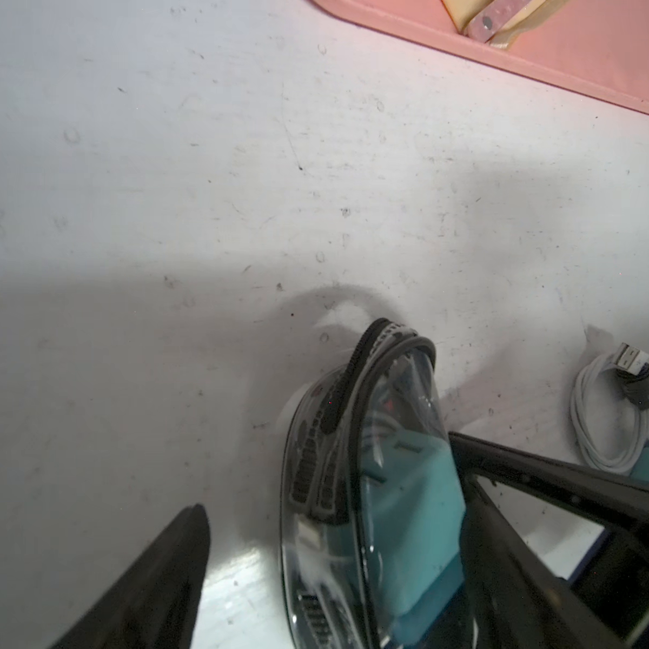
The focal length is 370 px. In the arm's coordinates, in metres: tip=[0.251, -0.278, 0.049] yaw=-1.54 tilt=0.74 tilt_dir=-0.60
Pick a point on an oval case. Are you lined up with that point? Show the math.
Oval case: pixel (355, 477)
Where the gripper would land, going straight down: (323, 515)
Offset right in the image ≈ 0.007 m
Offset up in the image ≈ 0.010 m
Image right, in the arm's axes = (cos(yaw), sin(yaw)) = (cos(-1.54), sin(-1.54)) = (0.031, -1.000)
Image up, in the arm's axes = (-sin(yaw), cos(yaw)) = (1.000, 0.031)
Move = offset right × image right + offset up × image up = 0.007 × (0.031, -1.000) + 0.010 × (1.000, 0.031) = (0.010, -0.007) m
Goal = tip + move = (0.251, -0.278) + (0.010, -0.007) = (0.261, -0.285) m
Length of the move = √(0.010² + (-0.007)²) = 0.012 m
Lined up (within 0.02 m)? 0.012 < 0.02, so yes
